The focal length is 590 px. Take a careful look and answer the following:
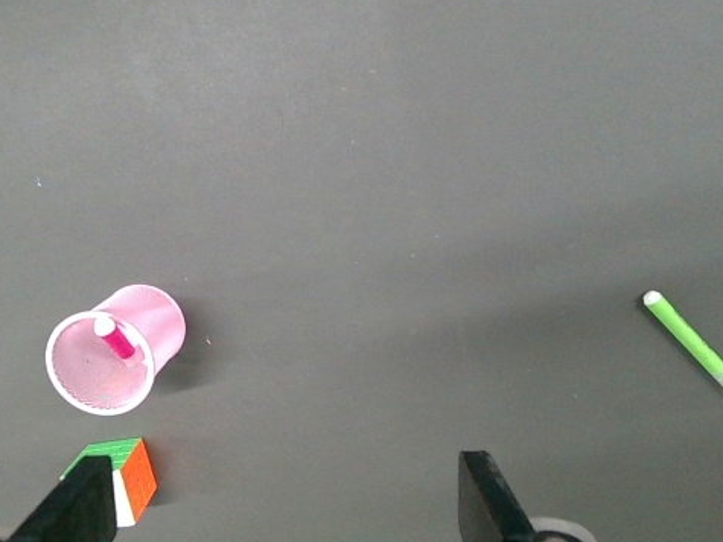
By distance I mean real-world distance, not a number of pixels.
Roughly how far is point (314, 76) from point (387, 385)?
0.946 feet

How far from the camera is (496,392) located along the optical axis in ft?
1.844

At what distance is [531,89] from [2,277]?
0.513 m

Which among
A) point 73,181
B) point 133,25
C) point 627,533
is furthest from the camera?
point 627,533

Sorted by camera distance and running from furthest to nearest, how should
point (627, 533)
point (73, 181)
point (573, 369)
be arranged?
1. point (627, 533)
2. point (573, 369)
3. point (73, 181)

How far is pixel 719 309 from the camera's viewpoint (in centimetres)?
53.7

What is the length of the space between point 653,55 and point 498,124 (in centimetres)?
13.2

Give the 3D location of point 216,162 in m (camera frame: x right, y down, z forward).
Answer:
(-0.128, -0.096, 0.514)

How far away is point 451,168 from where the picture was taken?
1.678 ft

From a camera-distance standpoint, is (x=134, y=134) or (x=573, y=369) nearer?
(x=134, y=134)

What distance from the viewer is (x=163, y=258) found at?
0.537m

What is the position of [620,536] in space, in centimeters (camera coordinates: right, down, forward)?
(25.6, 26.3, 59.8)

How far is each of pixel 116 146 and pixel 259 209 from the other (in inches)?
5.48

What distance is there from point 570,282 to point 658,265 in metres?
0.076

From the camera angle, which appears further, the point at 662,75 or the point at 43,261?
the point at 43,261

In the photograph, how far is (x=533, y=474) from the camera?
0.583 m

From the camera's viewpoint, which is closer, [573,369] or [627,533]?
[573,369]

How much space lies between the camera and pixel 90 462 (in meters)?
0.142

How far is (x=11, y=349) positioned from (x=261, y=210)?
29.2 centimetres

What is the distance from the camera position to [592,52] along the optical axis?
19.15 inches

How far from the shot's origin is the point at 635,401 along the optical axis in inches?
22.08

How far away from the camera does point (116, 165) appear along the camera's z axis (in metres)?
0.516

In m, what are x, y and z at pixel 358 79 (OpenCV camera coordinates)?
(-0.003, -0.160, 0.495)
